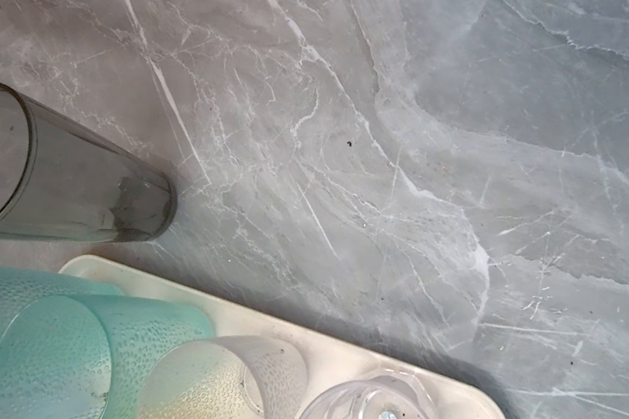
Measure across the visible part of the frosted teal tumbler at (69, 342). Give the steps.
Physical span ≈ 7.9 cm
Edges: (30, 305), (136, 406)
Apparent span = √((136 − 30)² + (406 − 305)²) = 146 px
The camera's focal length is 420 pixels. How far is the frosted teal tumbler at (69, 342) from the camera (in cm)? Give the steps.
Distance = focal length × physical span ÷ apparent span = 420 × 7.9 ÷ 146 = 22.7 cm
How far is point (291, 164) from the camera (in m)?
0.344
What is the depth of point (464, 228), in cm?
30.8
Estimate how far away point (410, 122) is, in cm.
33.0
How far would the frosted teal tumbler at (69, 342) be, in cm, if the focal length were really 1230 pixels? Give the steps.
Distance = focal length × physical span ÷ apparent span = 1230 × 7.9 ÷ 146 = 66.6 cm
